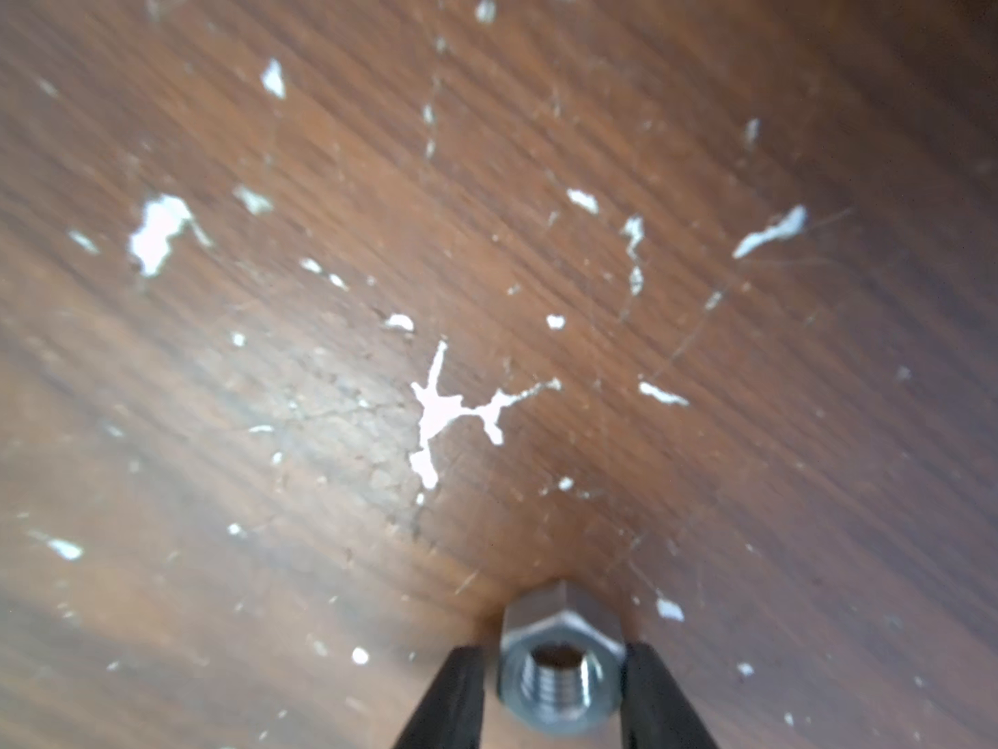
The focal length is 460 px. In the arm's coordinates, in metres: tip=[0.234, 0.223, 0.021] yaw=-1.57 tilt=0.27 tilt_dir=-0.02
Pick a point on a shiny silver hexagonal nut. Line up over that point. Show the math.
Shiny silver hexagonal nut: pixel (562, 636)
Where the gripper would land: (557, 678)
Error right in the image ≈ 0.000 m
Error up in the image ≈ 0.012 m
Image right, in the arm's axes = (cos(yaw), sin(yaw)) = (cos(-1.57), sin(-1.57)) = (0.001, -1.000)
Image up, in the arm's axes = (-sin(yaw), cos(yaw)) = (1.000, 0.001)
Move = error right * image right + error up * image up = 0.000 * (0.001, -1.000) + 0.012 * (1.000, 0.001) = (0.012, 0.000) m
Goal = tip + move = (0.234, 0.223) + (0.012, 0.000) = (0.246, 0.223) m
Distance to move = sqrt(0.012^2 + 0.000^2) = 0.012 m
Lined up before the move (within 0.02 m)? 0.012 < 0.02, so yes
